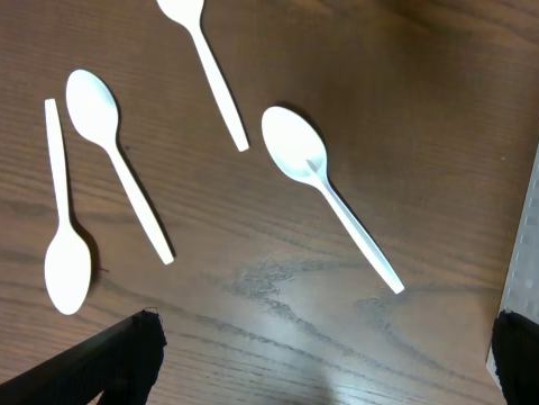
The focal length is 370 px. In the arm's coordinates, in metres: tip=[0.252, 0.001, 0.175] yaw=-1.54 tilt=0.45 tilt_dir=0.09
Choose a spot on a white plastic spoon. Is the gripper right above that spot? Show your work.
White plastic spoon: pixel (67, 260)
Spot straight below the gripper: (329, 244)
Gap right in the image ≈ -0.203 m
Gap up in the image ≈ -0.016 m
Image right, in the arm's axes = (cos(yaw), sin(yaw)) = (cos(-1.54), sin(-1.54)) = (0.031, -1.000)
Image up, in the arm's axes = (-sin(yaw), cos(yaw)) = (1.000, 0.031)
Move = gap right × image right + gap up × image up = -0.203 × (0.031, -1.000) + (-0.016) × (1.000, 0.031) = (-0.022, 0.203) m
Target = tip + move = (0.252, 0.001) + (-0.022, 0.203) = (0.230, 0.204) m
Length of the move = √((-0.022)² + 0.203²) = 0.204 m
Lined up (within 0.02 m)? 0.204 ≥ 0.02, so no
